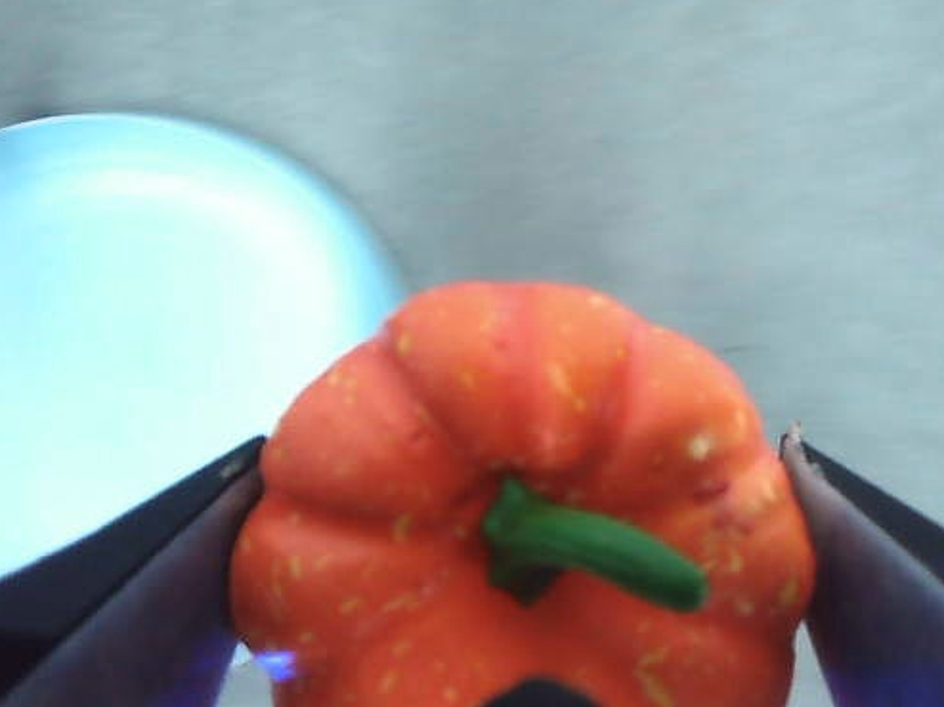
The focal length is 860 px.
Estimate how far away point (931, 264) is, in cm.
46.2
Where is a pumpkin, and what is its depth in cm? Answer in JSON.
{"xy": [520, 514], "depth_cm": 9.5}
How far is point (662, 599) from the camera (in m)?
0.090
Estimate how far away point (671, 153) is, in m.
0.426
